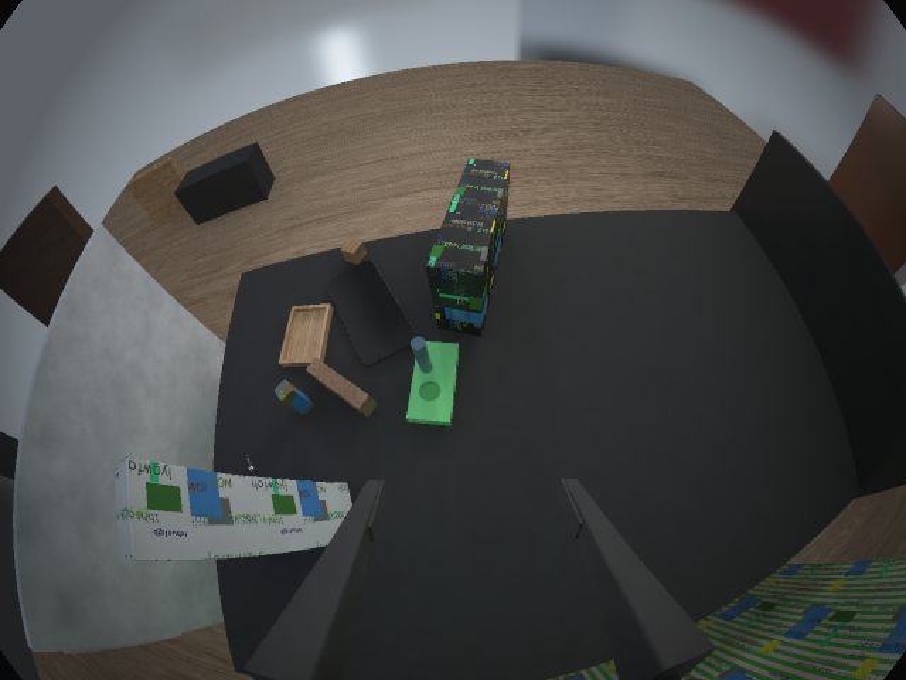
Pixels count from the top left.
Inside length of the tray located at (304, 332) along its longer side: 7.7 centimetres
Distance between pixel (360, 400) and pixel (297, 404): 7.9 centimetres
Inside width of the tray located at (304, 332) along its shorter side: 5.0 centimetres
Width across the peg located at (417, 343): 1.4 centimetres
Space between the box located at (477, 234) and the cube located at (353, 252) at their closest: 14.2 centimetres
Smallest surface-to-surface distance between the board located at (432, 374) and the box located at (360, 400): 3.9 centimetres
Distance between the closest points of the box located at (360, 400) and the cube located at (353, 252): 16.6 centimetres
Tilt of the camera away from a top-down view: 28 degrees
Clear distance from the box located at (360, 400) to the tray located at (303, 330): 0.6 centimetres
